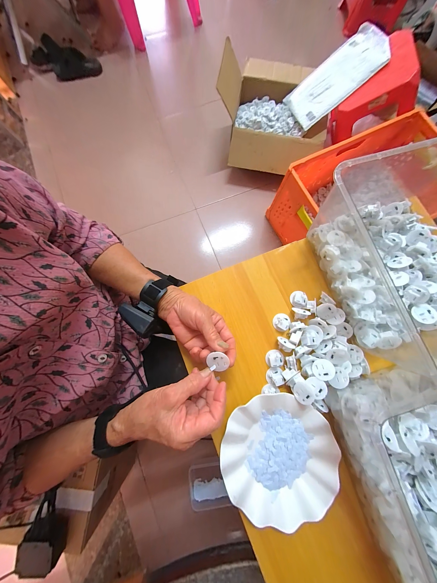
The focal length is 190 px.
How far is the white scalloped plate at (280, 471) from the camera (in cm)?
30.5
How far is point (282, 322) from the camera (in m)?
0.341
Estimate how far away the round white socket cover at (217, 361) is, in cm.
27.2
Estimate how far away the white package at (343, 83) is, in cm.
79.6
